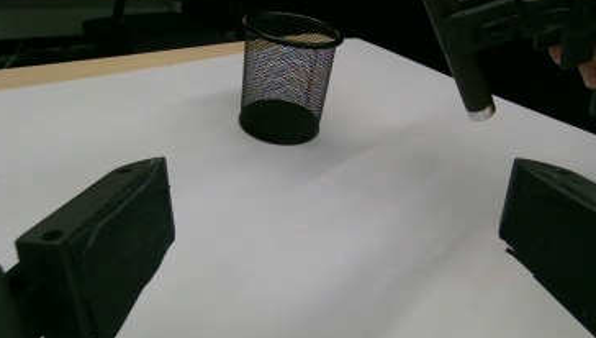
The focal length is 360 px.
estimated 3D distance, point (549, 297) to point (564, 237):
0.215 m
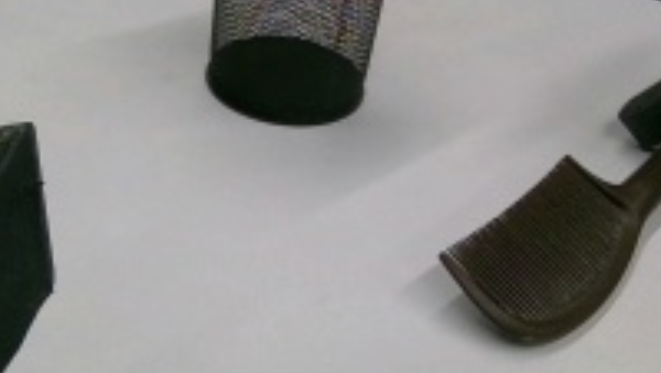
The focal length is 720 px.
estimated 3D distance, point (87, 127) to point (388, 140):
0.141 m
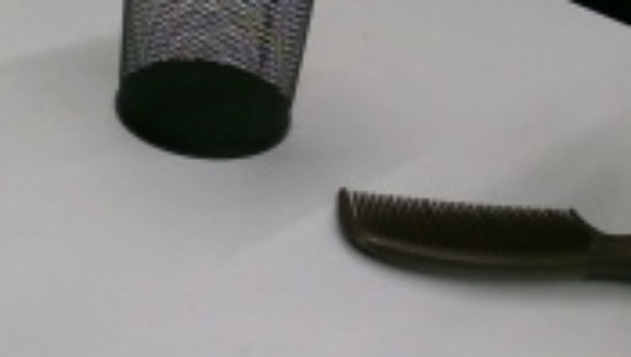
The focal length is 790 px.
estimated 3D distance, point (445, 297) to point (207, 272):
0.090 m
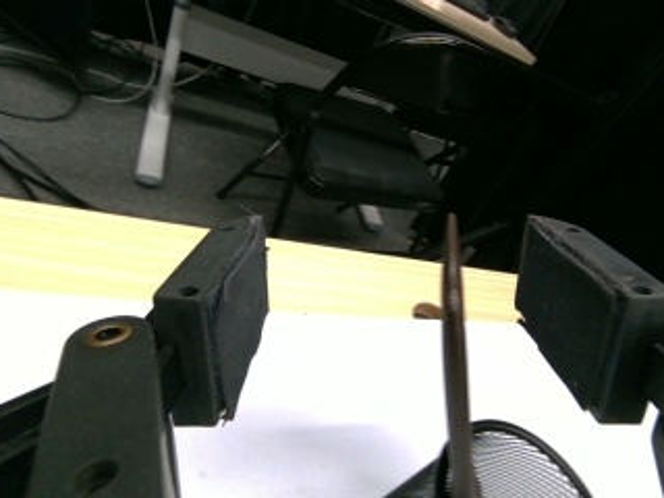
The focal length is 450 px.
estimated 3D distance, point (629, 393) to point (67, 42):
1.593 m
